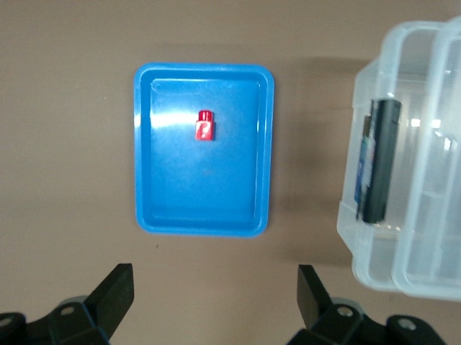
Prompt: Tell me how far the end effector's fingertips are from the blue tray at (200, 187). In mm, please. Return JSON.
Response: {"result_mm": 420}

